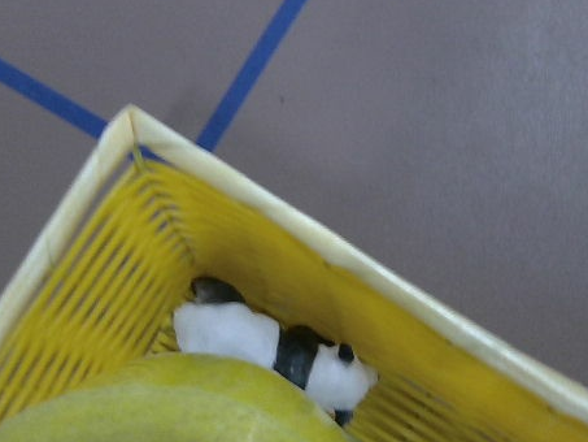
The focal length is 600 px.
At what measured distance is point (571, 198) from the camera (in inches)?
12.06

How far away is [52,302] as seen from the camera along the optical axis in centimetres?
23.2

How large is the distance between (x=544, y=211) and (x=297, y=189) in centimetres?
12.7

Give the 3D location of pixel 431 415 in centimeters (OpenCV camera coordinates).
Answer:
(6.2, 8.7, 26.4)

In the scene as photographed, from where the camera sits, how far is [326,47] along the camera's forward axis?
0.339 meters

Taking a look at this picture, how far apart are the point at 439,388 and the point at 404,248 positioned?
0.264ft

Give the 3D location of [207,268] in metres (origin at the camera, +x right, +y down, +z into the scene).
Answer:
(-0.042, 0.023, 0.288)

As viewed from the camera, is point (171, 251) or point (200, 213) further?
point (171, 251)

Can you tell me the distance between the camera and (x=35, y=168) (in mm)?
335

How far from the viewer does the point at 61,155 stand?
33.5 centimetres

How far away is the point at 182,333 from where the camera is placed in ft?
0.861

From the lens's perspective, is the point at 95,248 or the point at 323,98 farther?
the point at 323,98

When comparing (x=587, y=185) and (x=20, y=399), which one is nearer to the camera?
(x=20, y=399)

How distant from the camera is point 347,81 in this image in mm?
333

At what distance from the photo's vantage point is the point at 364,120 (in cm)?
32.6

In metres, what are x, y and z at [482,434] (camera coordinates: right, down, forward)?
(0.083, 0.095, 0.259)

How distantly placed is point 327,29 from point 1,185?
20.1cm

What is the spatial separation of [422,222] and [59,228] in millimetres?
176

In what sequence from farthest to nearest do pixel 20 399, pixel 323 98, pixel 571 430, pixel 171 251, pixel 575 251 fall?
pixel 323 98 > pixel 575 251 > pixel 171 251 > pixel 20 399 > pixel 571 430

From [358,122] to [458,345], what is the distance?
16.3 cm

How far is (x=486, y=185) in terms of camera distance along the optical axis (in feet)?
1.023

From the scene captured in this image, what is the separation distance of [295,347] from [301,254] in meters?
0.060

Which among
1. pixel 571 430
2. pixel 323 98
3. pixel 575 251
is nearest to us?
pixel 571 430
